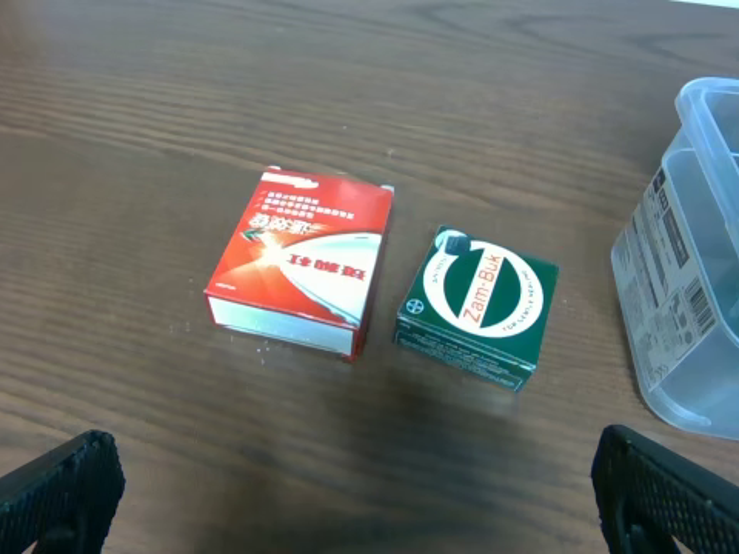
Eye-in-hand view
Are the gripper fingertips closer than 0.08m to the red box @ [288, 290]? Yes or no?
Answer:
No.
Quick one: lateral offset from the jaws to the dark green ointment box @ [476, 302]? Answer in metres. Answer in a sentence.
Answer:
It's 0.060m right.
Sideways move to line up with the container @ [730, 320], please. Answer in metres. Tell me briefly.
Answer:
Roughly 0.129m right.
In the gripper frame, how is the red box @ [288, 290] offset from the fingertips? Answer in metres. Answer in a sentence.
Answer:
Shift 0.025m left, 0.031m down and 0.127m forward.
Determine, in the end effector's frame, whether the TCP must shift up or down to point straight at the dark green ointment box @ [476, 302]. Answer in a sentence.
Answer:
Go down.
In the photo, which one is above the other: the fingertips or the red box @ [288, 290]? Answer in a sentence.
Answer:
In the photo, the red box @ [288, 290] is above the fingertips.
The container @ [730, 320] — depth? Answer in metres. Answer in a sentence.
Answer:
It's roughly 0.165m from the lens.
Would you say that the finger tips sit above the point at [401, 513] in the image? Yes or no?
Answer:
Yes.
